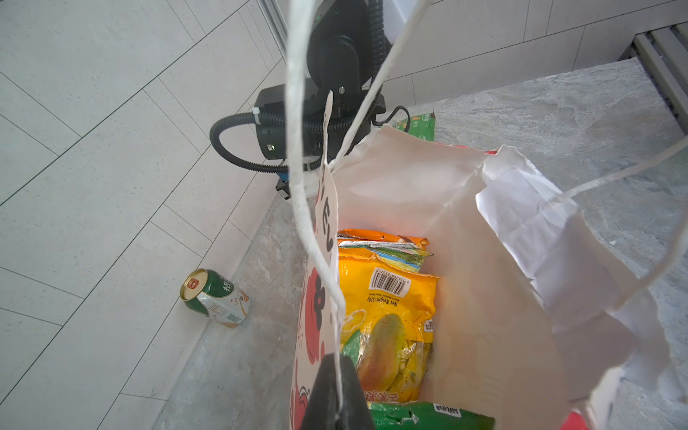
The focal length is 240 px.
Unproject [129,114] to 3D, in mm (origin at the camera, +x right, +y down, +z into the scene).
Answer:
(-334, -176, 395)

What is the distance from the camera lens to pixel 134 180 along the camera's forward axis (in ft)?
1.326

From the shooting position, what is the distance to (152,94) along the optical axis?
422mm

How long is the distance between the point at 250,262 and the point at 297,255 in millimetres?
124

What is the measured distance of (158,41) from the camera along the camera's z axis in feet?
1.404

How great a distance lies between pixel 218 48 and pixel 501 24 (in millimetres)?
628

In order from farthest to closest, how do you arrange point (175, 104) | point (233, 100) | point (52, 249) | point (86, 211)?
point (233, 100)
point (175, 104)
point (86, 211)
point (52, 249)

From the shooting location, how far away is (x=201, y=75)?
495mm

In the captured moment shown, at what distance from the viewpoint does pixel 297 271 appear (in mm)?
475

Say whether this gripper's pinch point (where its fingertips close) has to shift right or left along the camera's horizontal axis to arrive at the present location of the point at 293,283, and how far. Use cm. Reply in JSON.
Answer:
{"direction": "left", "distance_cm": 7.5}

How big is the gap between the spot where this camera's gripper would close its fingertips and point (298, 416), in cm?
4.5

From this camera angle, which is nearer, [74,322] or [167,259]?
[74,322]

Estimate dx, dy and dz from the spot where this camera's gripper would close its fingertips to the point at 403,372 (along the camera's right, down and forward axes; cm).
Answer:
(8.3, 10.4, 18.2)

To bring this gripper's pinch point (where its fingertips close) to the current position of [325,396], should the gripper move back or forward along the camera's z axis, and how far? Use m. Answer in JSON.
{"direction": "back", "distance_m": 0.027}

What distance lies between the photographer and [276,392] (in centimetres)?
36.1

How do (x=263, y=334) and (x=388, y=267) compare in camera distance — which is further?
(x=263, y=334)

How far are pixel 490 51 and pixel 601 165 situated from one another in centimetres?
36.9

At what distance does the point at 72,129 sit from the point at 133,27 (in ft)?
0.630

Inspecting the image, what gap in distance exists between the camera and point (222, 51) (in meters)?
0.533

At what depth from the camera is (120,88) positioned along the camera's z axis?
1.256ft

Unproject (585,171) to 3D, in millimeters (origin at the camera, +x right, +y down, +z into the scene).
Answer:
(390, -82, 368)

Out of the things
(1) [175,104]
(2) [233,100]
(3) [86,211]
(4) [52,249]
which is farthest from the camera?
(2) [233,100]

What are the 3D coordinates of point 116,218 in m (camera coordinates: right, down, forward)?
(-0.346, -0.016, 0.384)

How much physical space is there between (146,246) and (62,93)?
0.229m

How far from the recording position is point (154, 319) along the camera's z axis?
432 millimetres

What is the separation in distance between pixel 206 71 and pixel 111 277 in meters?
0.410

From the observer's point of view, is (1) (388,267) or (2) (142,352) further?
(2) (142,352)
